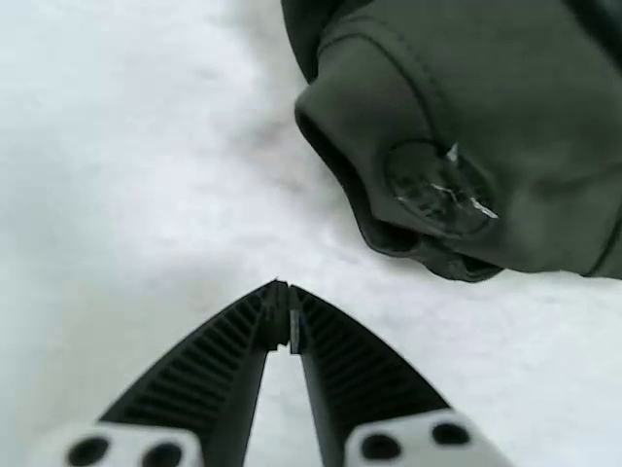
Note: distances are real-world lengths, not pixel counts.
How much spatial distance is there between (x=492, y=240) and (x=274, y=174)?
0.08 m

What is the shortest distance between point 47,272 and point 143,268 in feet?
0.13

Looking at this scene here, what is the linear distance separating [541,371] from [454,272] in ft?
0.27

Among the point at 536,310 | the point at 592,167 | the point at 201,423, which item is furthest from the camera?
the point at 536,310

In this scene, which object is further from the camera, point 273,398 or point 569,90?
point 273,398

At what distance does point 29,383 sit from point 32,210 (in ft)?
0.30

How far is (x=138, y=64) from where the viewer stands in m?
0.14

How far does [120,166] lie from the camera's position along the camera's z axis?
6.33 inches

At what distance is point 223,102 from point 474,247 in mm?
94

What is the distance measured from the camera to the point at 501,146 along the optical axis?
0.10m

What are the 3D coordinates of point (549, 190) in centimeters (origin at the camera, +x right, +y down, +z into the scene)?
(6.1, -1.1, 11.2)

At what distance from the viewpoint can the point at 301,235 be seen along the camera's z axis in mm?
169

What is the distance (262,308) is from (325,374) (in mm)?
30

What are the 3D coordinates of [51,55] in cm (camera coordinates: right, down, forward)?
(-8.5, -5.8, 14.5)

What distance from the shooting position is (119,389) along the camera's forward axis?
8.09 inches

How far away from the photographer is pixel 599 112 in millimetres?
95

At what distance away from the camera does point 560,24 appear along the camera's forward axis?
0.300ft

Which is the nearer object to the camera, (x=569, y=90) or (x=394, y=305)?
(x=569, y=90)

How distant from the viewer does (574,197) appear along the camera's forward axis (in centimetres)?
12.1

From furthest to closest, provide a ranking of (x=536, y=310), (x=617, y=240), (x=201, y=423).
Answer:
(x=536, y=310) > (x=617, y=240) > (x=201, y=423)

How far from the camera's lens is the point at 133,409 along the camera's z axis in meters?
0.08

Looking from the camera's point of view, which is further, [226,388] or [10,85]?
[10,85]

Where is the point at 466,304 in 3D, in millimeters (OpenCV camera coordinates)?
(63, 29, 179)
